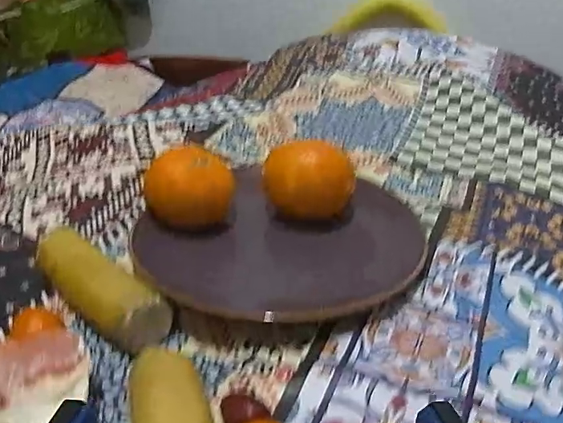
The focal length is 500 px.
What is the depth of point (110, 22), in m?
1.573
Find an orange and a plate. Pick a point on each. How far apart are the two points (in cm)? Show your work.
Orange: pixel (309, 178), depth ≈ 32.3 cm
Plate: pixel (257, 269), depth ≈ 31.1 cm
Difference across the image ≈ 7.0 cm
Depth difference = 32.3 - 31.1 = 1.2 cm
Straight-line distance = √(difference across the image² + depth difference²) = √(7.0² + 1.2²) = 7.1 cm
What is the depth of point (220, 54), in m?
1.613
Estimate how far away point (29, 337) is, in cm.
23.3
